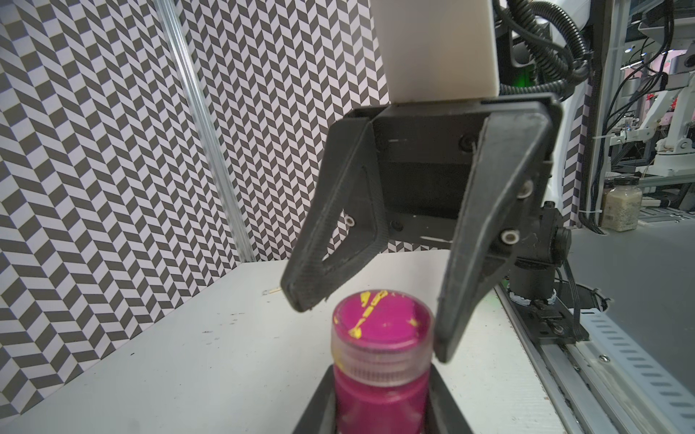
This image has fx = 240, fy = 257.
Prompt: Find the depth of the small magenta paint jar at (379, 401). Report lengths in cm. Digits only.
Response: 7

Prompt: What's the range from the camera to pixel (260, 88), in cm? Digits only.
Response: 63

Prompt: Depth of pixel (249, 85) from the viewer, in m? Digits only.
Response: 0.63

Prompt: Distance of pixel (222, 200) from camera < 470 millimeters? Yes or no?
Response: no

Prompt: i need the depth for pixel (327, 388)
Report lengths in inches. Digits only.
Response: 3

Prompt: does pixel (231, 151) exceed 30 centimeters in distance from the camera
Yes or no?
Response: yes

